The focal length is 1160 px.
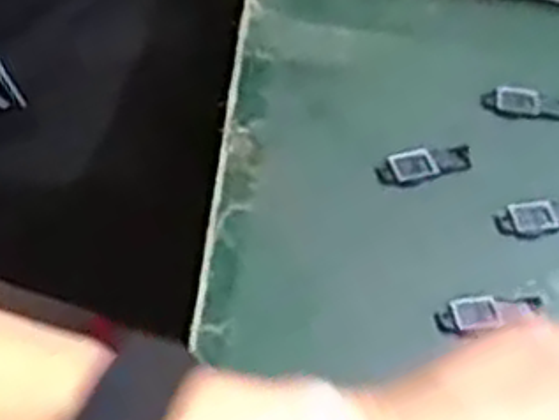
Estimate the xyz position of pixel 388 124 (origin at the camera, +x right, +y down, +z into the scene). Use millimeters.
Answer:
(46, -36, 494)

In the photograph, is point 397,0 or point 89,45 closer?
point 397,0

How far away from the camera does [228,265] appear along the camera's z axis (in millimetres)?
443

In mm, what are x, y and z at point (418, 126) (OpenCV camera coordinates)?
(58, -35, 494)

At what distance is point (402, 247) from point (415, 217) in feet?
0.054

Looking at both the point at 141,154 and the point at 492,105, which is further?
the point at 141,154

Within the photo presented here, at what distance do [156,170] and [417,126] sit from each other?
0.203m

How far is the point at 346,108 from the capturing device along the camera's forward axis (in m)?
0.500

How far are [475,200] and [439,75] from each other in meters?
0.068

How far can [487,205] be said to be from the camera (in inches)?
18.74

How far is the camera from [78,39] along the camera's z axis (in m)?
0.646

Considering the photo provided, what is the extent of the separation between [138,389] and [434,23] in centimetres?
29.3

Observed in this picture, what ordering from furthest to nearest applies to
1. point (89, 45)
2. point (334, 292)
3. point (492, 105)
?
point (89, 45) > point (492, 105) > point (334, 292)

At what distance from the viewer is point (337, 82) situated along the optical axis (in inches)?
20.06

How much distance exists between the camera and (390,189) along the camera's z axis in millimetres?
476

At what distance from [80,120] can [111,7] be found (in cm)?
6.5

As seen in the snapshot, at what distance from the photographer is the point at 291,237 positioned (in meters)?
0.456

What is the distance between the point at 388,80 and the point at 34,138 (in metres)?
0.238

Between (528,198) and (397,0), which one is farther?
(397,0)

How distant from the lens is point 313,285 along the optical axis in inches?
17.51

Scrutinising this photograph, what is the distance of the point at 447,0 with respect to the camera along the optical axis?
1.797ft

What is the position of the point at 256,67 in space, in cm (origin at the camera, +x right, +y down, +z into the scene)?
(-1.0, -6.1, 50.7)

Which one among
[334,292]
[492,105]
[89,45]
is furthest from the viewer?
[89,45]
